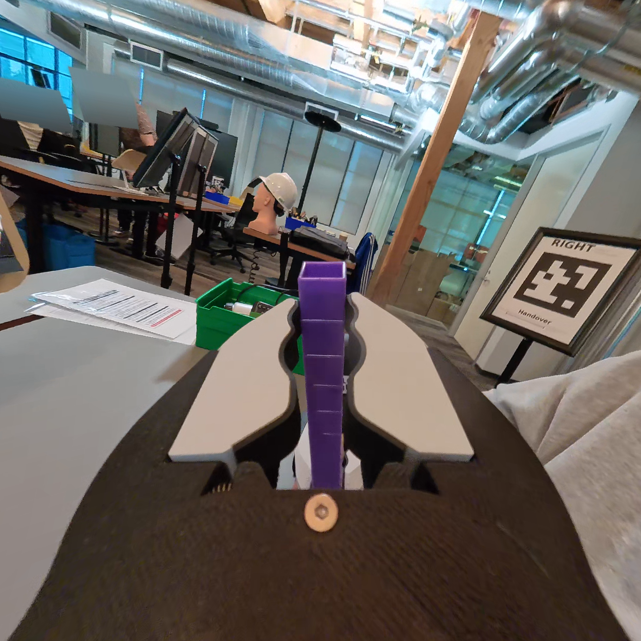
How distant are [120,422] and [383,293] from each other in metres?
2.86

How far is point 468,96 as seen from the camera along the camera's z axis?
240.3 centimetres

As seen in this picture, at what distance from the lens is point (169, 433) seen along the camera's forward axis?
0.07 m

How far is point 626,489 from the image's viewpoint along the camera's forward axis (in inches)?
9.65

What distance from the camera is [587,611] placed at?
4.2 centimetres

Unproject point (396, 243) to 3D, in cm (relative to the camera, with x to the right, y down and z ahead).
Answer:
(78.2, -78.5, 286.4)

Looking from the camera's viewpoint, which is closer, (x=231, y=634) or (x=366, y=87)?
(x=231, y=634)

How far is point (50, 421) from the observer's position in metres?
0.35

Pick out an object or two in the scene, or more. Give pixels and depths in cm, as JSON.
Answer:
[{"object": "green bin", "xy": [222, 322], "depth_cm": 55.6}, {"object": "grey table", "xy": [62, 402], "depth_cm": 37.9}, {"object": "framed marker sign", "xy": [562, 289], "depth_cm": 71.8}]

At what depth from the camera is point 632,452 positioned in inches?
10.09

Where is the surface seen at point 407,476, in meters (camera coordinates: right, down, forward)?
(0.019, 0.033, 0.059)

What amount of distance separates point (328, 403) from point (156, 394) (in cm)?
39.1

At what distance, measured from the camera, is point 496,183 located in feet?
16.05

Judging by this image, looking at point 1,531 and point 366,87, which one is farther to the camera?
point 366,87

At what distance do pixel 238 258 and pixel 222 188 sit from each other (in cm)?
178.9

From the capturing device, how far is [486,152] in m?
3.69

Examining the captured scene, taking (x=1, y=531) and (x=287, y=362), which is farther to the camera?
(x=1, y=531)

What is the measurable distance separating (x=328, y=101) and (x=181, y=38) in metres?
2.40
